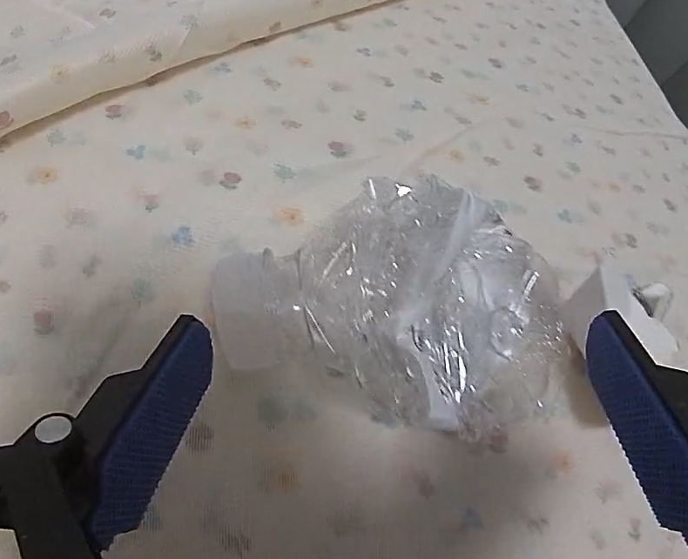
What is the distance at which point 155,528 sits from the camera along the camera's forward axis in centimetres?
12.3

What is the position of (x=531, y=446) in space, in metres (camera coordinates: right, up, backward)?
(0.059, -0.056, -0.161)

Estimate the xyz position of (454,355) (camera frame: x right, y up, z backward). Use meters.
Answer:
(0.029, -0.021, -0.139)

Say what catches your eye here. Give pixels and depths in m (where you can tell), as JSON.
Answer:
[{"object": "crushed clear plastic bottle", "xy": [423, 307]}, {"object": "floral tablecloth", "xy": [66, 107], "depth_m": 0.172}]

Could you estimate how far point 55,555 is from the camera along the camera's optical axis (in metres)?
0.054

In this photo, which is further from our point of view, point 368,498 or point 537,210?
point 537,210

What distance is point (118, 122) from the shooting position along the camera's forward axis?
18.1cm

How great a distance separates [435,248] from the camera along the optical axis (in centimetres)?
14.1

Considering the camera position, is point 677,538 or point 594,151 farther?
point 594,151

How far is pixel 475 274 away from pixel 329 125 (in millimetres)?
97

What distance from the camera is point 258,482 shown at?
0.137 metres

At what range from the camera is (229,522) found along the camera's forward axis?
130 mm

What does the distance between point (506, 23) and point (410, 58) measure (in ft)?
0.316

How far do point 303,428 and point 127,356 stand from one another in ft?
0.175

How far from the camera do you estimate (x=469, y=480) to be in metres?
0.151

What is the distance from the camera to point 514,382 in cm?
14.8

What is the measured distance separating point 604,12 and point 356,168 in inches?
12.67
